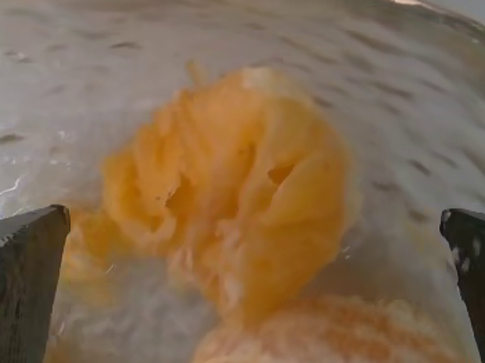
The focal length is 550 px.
width of the orange segment located at [228, 187] in scene	0.048 metres
camera depth of the orange segment located at [228, 187]	0.108 metres
